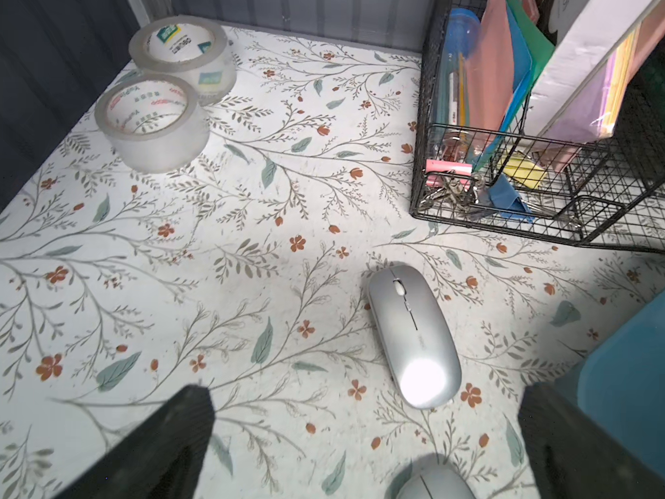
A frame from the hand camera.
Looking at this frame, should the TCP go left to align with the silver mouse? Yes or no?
no

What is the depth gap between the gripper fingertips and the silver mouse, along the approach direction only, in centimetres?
13.3 centimeters

